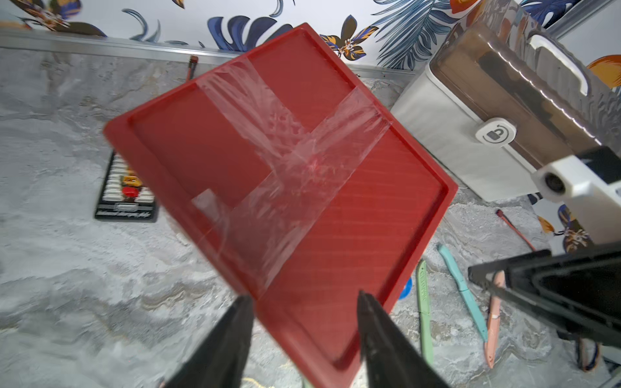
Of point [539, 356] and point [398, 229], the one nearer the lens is point [398, 229].
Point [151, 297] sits 289 mm from the camera.
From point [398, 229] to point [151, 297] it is 317 mm.
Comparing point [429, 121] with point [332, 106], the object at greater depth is point [429, 121].
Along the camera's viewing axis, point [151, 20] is 366 mm out.
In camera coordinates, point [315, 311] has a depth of 136 mm.
